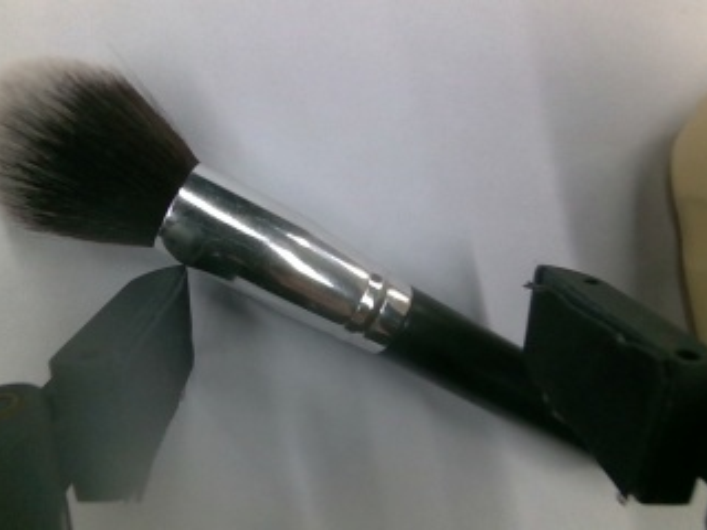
The distance separating pixel column 255, row 376 and the makeup brush seen at column 290, row 259 is roughly 31 millimeters.
The depth gap between pixel column 272, row 98 and the farther pixel column 672, row 69 is 23 millimeters.
For the makeup brush seen at column 290, row 259 versus pixel column 688, row 40, closer to the camera is the makeup brush seen at column 290, row 259.
Measured in 3D, the distance from pixel column 217, row 71 to pixel column 445, row 25 is 55 millimeters.
The range from the camera to pixel column 445, row 25 is 116 millimeters.
